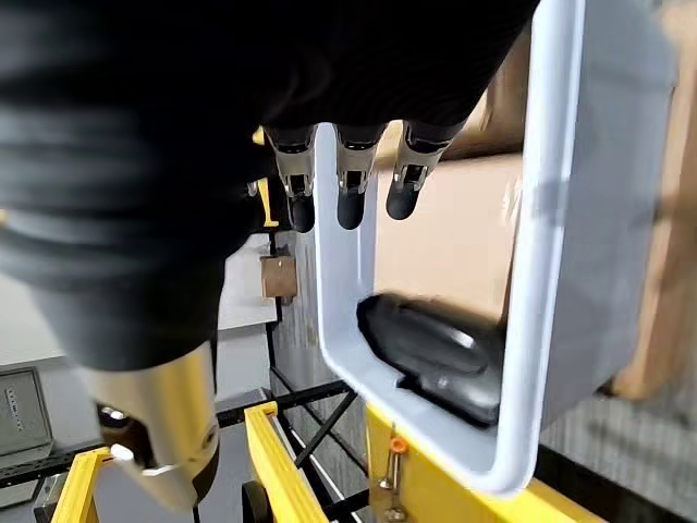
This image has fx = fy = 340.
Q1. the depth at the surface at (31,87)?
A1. The surface at (31,87) sits about 1.9 in away.

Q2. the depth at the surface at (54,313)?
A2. The surface at (54,313) sits about 2.5 in away.

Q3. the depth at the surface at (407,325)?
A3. The surface at (407,325) sits about 18.2 in away.

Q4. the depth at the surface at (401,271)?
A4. The surface at (401,271) sits about 19.2 in away.

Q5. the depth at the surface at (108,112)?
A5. The surface at (108,112) sits about 2.0 in away.

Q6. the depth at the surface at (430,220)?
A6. The surface at (430,220) sits about 16.8 in away.

